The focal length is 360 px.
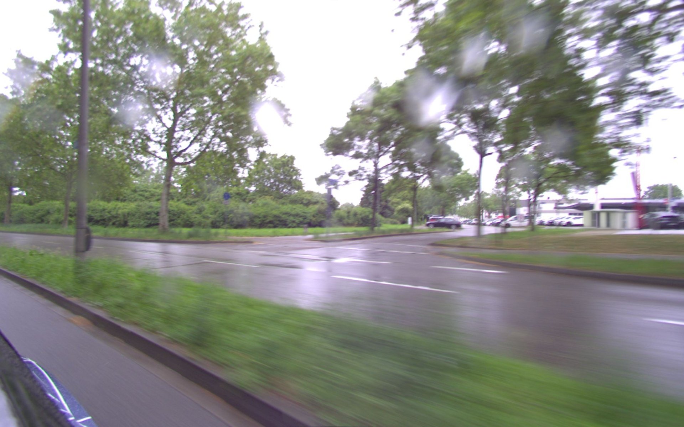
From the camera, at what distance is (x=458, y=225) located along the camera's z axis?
46538 millimetres

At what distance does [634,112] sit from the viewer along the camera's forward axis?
12.4 m

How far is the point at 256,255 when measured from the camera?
1397 cm

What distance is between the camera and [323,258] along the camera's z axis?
12784 millimetres

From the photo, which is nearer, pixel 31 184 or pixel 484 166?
pixel 484 166

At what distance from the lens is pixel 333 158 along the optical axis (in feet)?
93.6

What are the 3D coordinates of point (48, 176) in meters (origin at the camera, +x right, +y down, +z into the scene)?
(-29.23, -3.54, 36.03)

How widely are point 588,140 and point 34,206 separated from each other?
231 feet

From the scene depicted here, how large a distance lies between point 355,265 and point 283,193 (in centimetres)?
4647

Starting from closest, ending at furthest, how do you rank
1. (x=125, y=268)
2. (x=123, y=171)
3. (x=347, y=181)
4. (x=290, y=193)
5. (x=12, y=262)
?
(x=125, y=268) → (x=12, y=262) → (x=347, y=181) → (x=123, y=171) → (x=290, y=193)

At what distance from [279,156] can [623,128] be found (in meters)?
50.1

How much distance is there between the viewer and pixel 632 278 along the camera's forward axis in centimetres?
737

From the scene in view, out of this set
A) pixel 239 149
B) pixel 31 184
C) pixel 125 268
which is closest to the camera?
pixel 125 268

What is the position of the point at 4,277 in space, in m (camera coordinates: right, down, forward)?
(-8.57, 1.64, 9.18)

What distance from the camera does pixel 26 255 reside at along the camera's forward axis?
11859mm

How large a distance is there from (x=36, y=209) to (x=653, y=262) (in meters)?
68.7

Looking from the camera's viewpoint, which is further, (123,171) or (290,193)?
(290,193)

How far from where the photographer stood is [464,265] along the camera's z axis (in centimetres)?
1012

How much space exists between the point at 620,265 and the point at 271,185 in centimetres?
4981

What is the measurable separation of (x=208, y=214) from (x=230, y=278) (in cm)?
1561

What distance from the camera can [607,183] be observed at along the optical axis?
26226 mm

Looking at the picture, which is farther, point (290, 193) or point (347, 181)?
point (290, 193)

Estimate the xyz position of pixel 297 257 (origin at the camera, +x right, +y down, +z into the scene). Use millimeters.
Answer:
(-1422, 1604, 12845)
